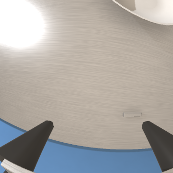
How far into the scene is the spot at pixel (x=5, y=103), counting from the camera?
20.1 cm
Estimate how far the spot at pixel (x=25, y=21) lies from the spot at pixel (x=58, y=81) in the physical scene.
15.7 cm
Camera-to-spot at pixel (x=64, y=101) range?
17.5 cm
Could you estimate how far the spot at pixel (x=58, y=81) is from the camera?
17.1 cm
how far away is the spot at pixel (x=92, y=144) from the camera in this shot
18.4 cm
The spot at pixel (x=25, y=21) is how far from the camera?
16.2 cm
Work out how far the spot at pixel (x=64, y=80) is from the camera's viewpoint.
16.9 cm
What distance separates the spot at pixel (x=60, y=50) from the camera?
16.2 cm
